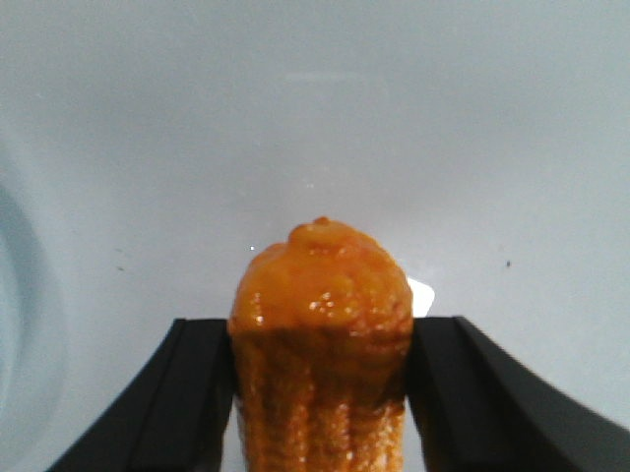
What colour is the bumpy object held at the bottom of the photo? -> The bumpy object is orange.
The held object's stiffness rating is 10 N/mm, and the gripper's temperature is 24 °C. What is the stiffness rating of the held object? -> 10 N/mm
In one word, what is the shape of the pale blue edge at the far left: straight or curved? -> Curved
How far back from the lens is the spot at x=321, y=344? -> The picture puts the spot at x=321, y=344 at a depth of 0.100 m.
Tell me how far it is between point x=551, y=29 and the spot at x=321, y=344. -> In the real scene, point x=551, y=29 and the spot at x=321, y=344 are separated by 0.114 m, point to point.
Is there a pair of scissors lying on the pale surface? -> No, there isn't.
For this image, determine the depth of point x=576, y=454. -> From the viewpoint of this photo, point x=576, y=454 is 0.067 m away.
